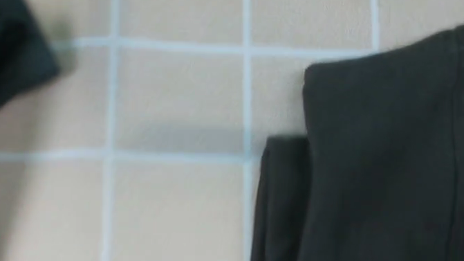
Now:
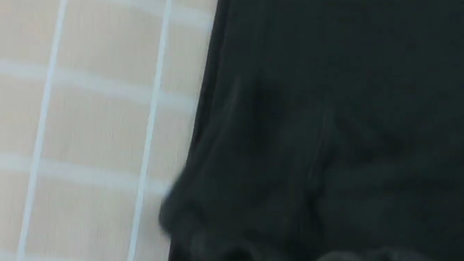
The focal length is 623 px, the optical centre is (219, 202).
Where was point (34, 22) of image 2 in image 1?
out of view
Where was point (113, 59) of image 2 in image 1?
out of view
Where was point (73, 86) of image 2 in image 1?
out of view
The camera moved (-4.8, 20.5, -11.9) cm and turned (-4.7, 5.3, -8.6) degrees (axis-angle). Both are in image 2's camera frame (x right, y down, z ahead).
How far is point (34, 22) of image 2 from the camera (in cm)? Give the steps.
Match in image 1: out of view, so can't triangulate
Estimated depth ≈ 27.9 cm
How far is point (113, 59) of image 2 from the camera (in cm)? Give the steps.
Match in image 1: out of view, so can't triangulate
Estimated depth ≈ 28.6 cm
